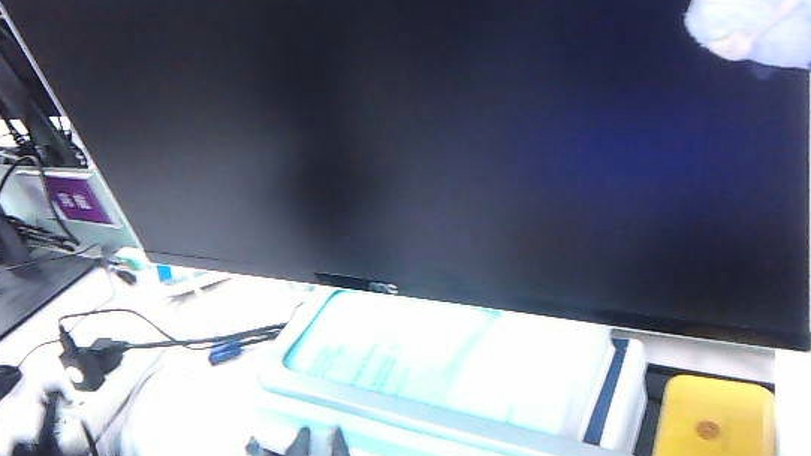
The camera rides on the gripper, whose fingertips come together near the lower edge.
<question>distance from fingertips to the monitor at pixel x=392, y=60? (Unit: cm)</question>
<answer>approx. 29.5 centimetres</answer>
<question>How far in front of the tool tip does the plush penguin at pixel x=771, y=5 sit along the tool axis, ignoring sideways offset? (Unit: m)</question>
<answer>approx. 0.156 metres</answer>
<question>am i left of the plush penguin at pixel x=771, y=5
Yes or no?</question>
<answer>yes</answer>
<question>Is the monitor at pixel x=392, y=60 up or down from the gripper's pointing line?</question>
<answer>down</answer>
